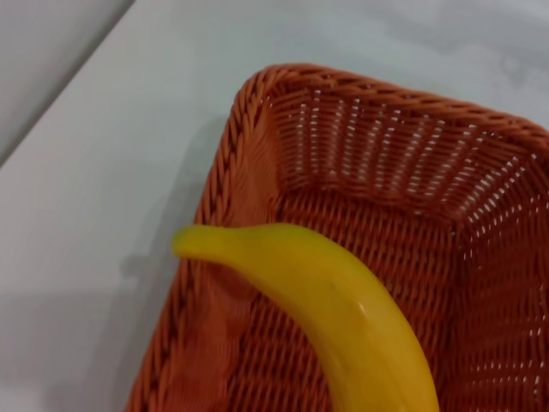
Looking at this photo, what's the depth of the surface at [153, 358], in inches? -> approximately 9.4 inches
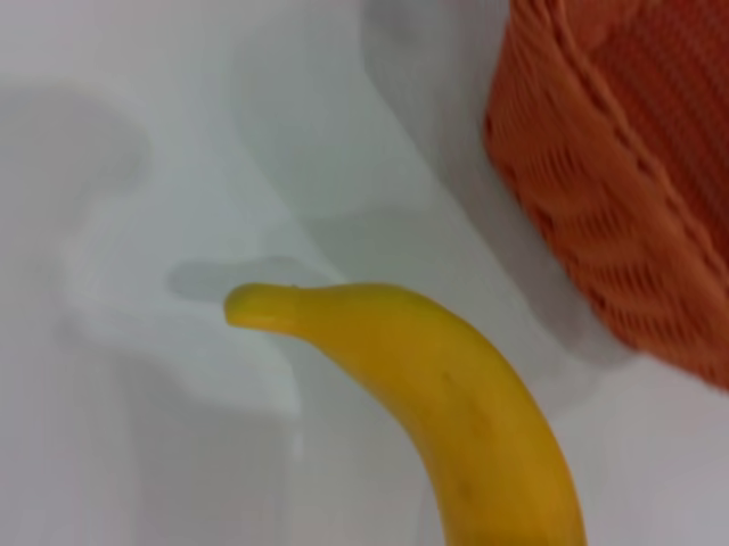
Looking at this photo, what's the depth of the surface at [646, 73], in inches? -> approximately 13.2 inches
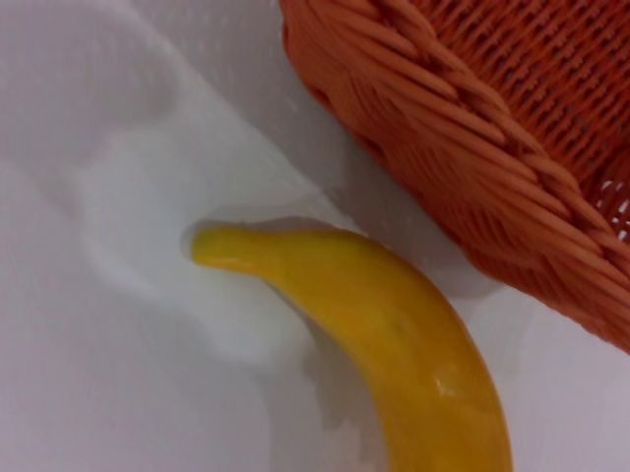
Looking at this photo, what's the depth of the banana at [394, 324], in inches? -> approximately 7.2 inches
